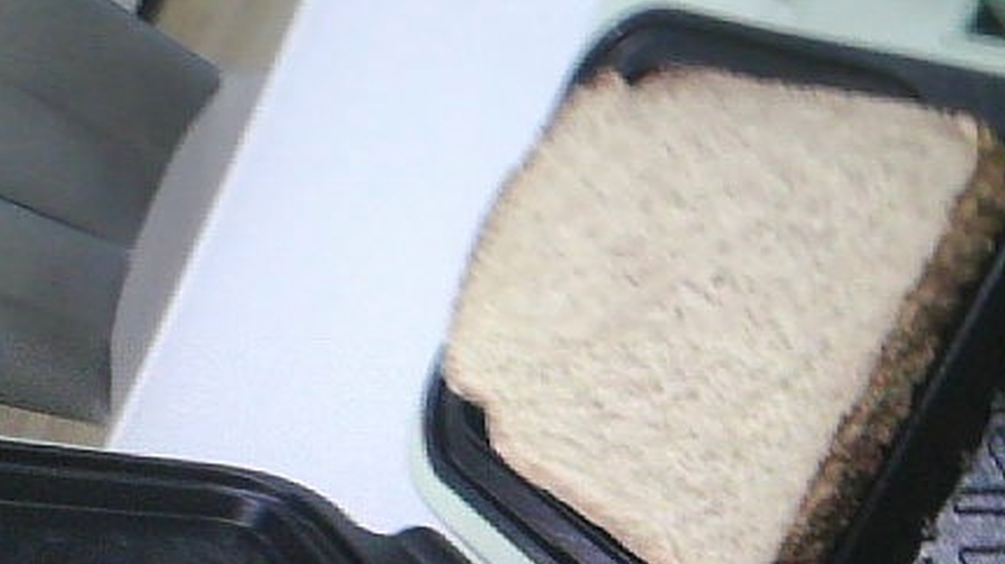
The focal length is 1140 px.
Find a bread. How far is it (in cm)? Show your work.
Pixel: (724, 269)
Edge pixels: (589, 521), (816, 89)
Size in the image = sqrt((816 - 589)^2 + (521 - 89)^2) = 488 px
Physical size: about 10.2 cm
Depth = focal length * physical size / size in the image = 1140 * 10.2 / 488 = 23.8 cm
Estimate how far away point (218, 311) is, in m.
0.545
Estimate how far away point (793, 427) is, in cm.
21.7
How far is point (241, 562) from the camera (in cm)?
26.4
